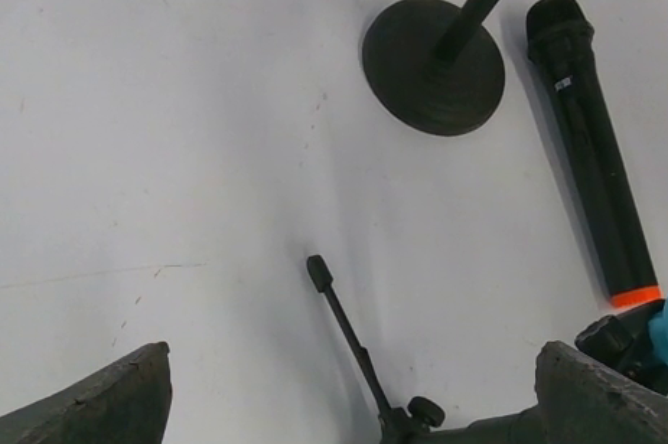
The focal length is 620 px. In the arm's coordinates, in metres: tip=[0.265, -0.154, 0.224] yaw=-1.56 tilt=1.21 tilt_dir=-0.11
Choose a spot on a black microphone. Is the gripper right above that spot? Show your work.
Black microphone: pixel (560, 30)
Where the gripper would land: (237, 433)
Offset right in the picture ~ 0.213 m
Offset up in the picture ~ 0.289 m
Picture right, in the arm's axes = (cos(yaw), sin(yaw)) = (cos(-1.56), sin(-1.56)) = (0.011, -1.000)
Picture up, in the arm's axes = (-sin(yaw), cos(yaw)) = (1.000, 0.011)
Move = offset right * picture right + offset up * picture up = 0.213 * (0.011, -1.000) + 0.289 * (1.000, 0.011) = (0.291, -0.210) m
Goal = tip + move = (0.265, -0.154) + (0.291, -0.210) = (0.556, -0.364) m
Distance to move = sqrt(0.291**2 + (-0.210)**2) = 0.359 m
Lined up (within 0.02 m)? 0.359 >= 0.02, so no
